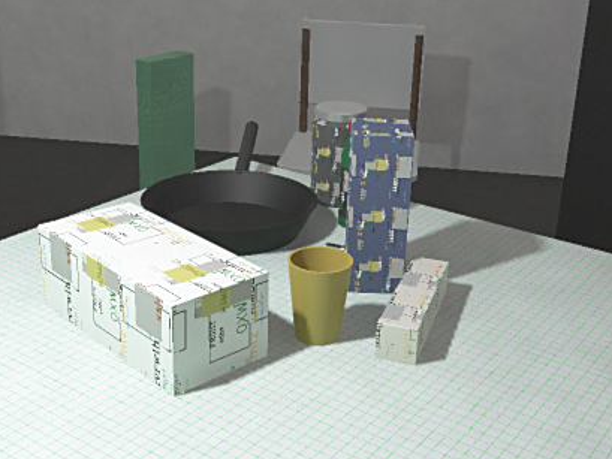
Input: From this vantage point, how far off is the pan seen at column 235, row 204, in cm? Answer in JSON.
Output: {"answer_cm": 131.1}
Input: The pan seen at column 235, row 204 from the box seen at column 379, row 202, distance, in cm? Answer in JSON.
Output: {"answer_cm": 34.8}
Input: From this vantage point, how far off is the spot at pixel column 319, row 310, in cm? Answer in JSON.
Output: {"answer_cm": 91.9}
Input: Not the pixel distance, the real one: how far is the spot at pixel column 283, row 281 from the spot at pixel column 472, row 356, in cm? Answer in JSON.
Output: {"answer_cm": 25.9}
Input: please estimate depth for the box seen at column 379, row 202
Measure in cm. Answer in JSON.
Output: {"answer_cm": 101.7}
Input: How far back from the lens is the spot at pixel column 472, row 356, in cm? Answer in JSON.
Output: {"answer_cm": 93.1}
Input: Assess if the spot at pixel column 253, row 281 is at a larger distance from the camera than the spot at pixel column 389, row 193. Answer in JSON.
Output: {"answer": false}
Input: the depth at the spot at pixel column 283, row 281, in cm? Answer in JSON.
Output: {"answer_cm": 108.2}
